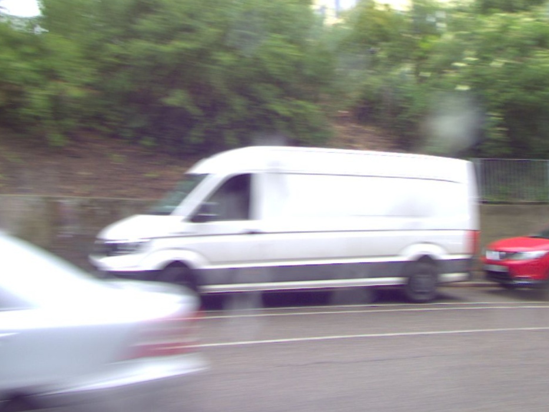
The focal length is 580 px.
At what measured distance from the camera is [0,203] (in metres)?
11.6

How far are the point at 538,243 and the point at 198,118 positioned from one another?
8.39 metres

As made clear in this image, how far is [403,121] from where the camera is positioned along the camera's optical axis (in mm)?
18947

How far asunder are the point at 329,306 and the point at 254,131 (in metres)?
7.47

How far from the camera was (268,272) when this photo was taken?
29.8 feet

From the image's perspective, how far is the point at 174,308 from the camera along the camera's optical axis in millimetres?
3100

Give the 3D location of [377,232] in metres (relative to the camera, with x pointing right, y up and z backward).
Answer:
(1.73, -0.44, -9.94)

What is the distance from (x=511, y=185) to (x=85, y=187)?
39.2 ft

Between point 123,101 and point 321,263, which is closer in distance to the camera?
point 321,263

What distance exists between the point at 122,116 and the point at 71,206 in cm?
391

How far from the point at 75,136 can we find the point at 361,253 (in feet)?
27.5

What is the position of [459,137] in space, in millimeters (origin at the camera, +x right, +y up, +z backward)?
(5311, 1887, -17251)

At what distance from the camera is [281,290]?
10.7 meters

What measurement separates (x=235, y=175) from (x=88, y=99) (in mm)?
8203

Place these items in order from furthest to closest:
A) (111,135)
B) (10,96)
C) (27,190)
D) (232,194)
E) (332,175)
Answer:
(111,135), (10,96), (27,190), (332,175), (232,194)

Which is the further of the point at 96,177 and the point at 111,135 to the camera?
the point at 111,135

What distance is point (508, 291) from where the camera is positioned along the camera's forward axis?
11545 millimetres

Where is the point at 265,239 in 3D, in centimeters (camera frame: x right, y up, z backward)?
(-15, -51, -907)

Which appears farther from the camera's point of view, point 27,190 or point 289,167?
point 27,190

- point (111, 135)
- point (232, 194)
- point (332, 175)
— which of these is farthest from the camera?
point (111, 135)

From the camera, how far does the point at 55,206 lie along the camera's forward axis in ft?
40.0

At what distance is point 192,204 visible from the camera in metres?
8.60

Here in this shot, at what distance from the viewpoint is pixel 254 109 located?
1505cm
